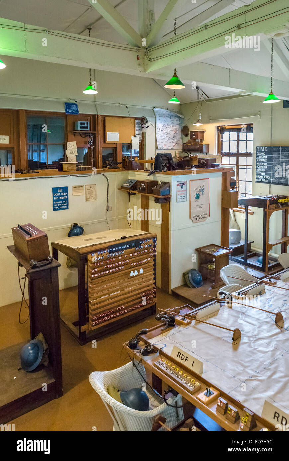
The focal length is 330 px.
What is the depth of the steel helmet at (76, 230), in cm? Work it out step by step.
Endpoints: (68, 232), (83, 232)
True size ≈ 23.5 cm
Size in pixels = 83 − 68 = 15 px
Depth = focal length × true size / size in pixels = 330 × 23.5 / 15 = 517.0 cm
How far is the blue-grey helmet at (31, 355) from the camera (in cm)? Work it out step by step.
Endpoints: (35, 339), (27, 372)
True size ≈ 31.9 cm
Size in pixels = √((35 − 27)² + (372 − 339)²) = 34 px
Depth = focal length × true size / size in pixels = 330 × 31.9 / 34 = 309.6 cm
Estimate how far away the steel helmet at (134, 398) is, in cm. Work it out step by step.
Endpoints: (120, 399), (149, 399)
True size ≈ 18.9 cm
Size in pixels = 149 − 120 = 29 px
Depth = focal length × true size / size in pixels = 330 × 18.9 / 29 = 215.1 cm
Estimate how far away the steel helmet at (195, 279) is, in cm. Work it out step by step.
Endpoints: (192, 268), (198, 287)
True size ≈ 30.8 cm
Size in pixels = √((198 − 192)² + (287 − 268)²) = 20 px
Depth = focal length × true size / size in pixels = 330 × 30.8 / 20 = 508.2 cm
